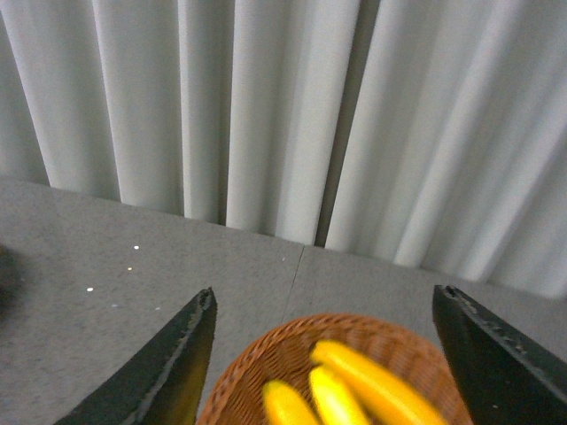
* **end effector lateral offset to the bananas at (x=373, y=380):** right: 3.0 inches
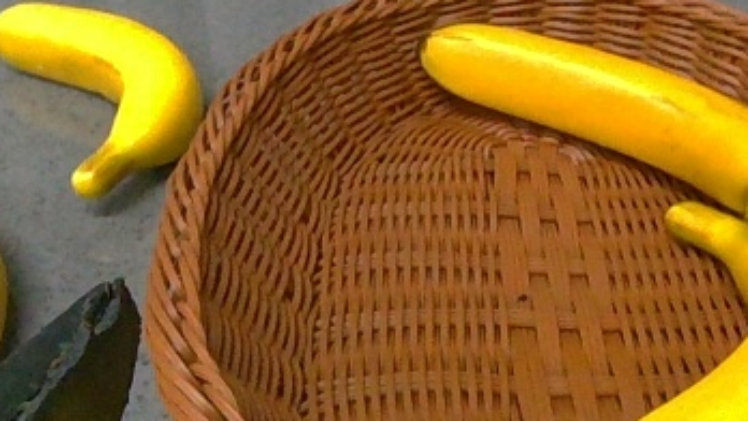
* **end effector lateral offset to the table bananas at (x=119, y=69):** left: 5.5 inches
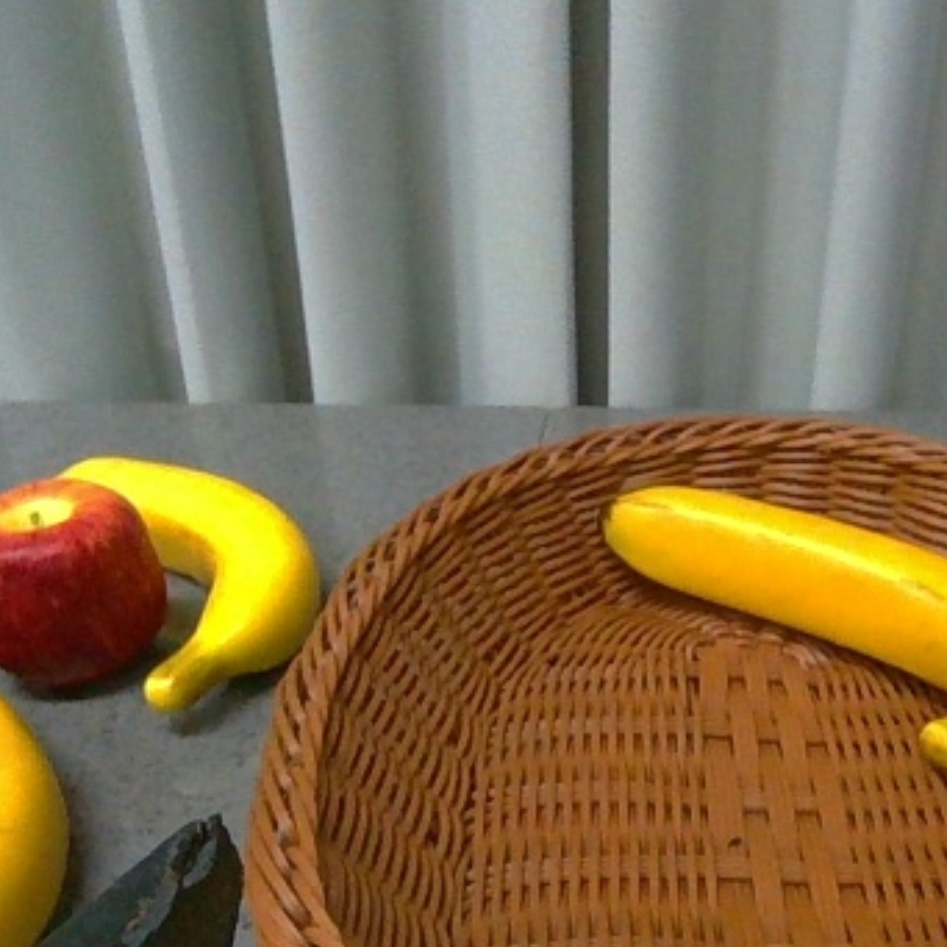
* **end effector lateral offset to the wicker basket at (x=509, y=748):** left: 1.0 inches
